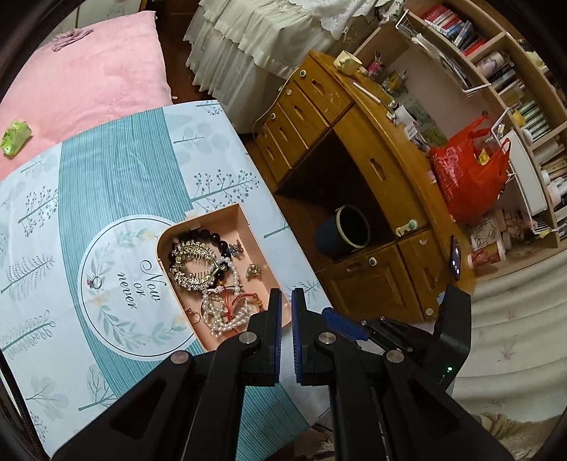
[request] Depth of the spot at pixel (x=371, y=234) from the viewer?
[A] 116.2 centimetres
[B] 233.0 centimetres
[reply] A
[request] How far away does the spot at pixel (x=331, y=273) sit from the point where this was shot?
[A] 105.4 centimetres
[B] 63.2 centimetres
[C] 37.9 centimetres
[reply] A
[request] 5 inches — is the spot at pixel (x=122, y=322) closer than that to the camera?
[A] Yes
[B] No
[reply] B
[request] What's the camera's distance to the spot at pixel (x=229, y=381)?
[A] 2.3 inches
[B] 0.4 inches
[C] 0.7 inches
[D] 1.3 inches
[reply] A
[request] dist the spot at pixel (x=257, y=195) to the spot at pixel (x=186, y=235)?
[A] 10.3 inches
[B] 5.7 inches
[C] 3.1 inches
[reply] B
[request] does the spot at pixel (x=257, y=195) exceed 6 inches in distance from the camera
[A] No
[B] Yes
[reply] B
